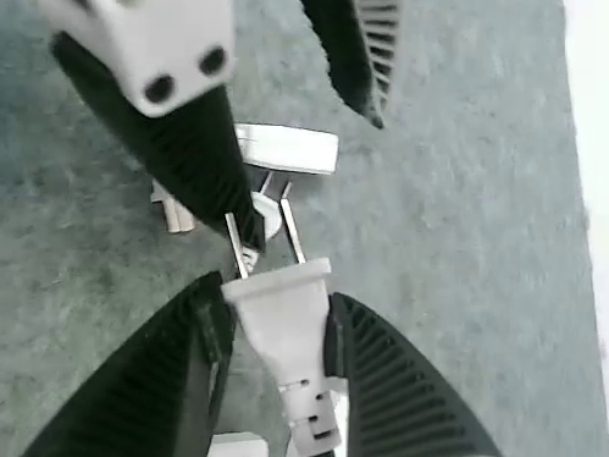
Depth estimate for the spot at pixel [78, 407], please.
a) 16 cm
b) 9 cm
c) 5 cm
b)
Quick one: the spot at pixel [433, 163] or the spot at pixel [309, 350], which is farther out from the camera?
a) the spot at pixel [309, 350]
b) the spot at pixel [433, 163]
b)
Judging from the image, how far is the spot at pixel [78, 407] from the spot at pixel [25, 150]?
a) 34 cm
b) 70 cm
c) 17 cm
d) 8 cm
c)
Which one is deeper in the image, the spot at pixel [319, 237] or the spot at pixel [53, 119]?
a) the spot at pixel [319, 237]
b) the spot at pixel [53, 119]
a)
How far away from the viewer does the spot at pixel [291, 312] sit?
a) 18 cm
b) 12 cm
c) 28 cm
b)
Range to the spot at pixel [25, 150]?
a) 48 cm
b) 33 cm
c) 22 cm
c)
